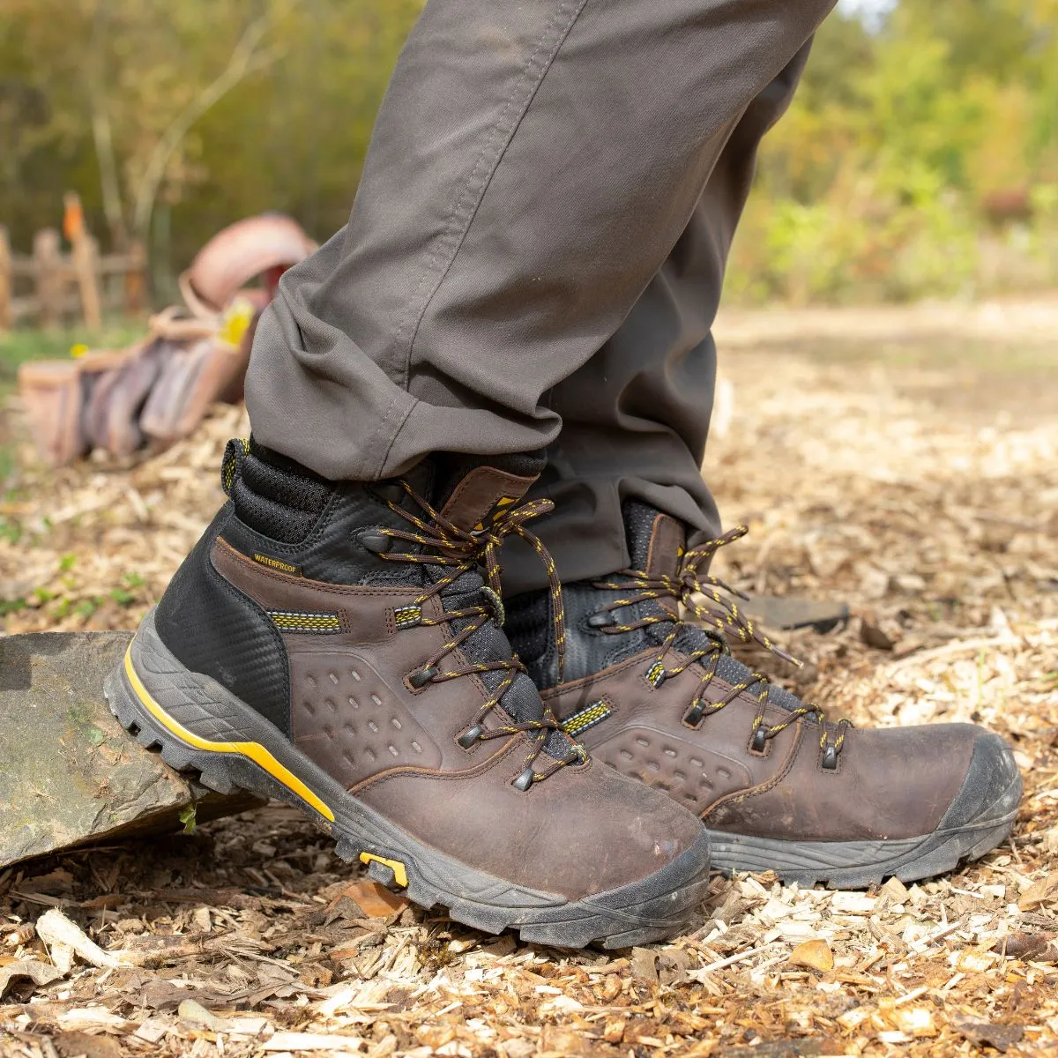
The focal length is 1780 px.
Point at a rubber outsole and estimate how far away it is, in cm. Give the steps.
Location: (361, 830)
Edge pixels: (108, 689), (671, 935)
Apparent size = √((671 − 108)² + (935 − 689)²) = 614 px
Actual size ≈ 30.5 cm
Depth = focal length × actual size ÷ apparent size = 1780 × 30.5 ÷ 614 = 88.4 cm
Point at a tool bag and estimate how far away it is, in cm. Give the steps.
Location: (166, 353)
Edge pixels: (43, 457), (306, 234)
Apparent size = √((306 − 43)² + (457 − 234)²) = 345 px
Actual size ≈ 37.8 cm
Depth = focal length × actual size ÷ apparent size = 1780 × 37.8 ÷ 345 = 195.0 cm
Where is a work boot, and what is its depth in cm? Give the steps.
Location: (398, 704)
Edge pixels: (208, 534), (670, 932)
Apparent size = √((670 − 208)² + (932 − 534)²) = 610 px
Actual size ≈ 30.2 cm
Depth = focal length × actual size ÷ apparent size = 1780 × 30.2 ÷ 610 = 88.1 cm
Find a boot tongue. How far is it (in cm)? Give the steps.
Location: (472, 512)
Edge pixels: (467, 457), (548, 753)
Apparent size = √((548 − 467)² + (753 − 457)²) = 307 px
Actual size ≈ 15.1 cm
Depth = focal length × actual size ÷ apparent size = 1780 × 15.1 ÷ 307 = 87.6 cm
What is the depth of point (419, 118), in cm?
83.2
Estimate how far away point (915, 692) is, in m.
1.161
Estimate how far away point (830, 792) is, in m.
0.929
